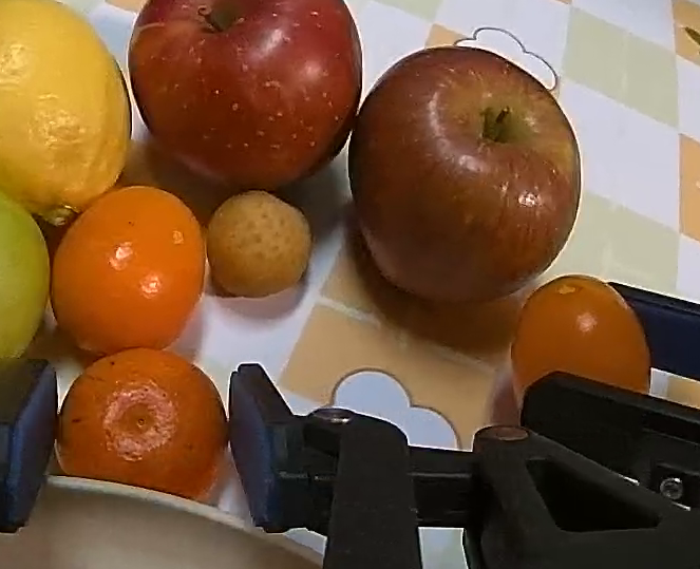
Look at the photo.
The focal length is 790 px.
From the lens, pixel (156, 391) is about 158 mm away.
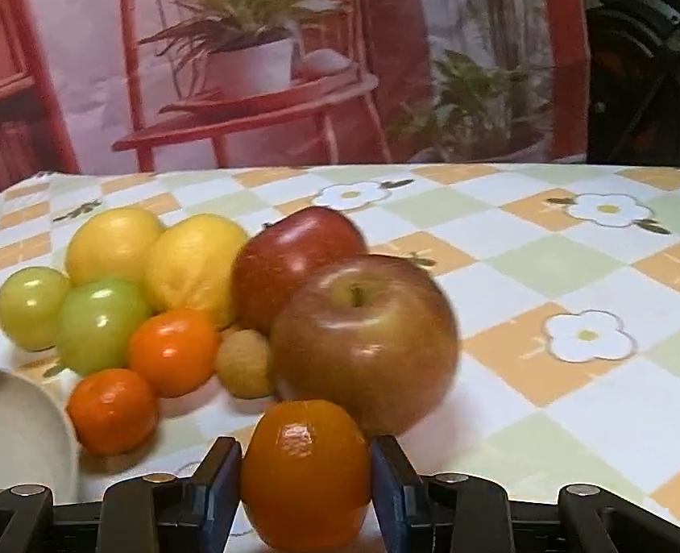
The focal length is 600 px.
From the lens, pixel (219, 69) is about 910 mm away.
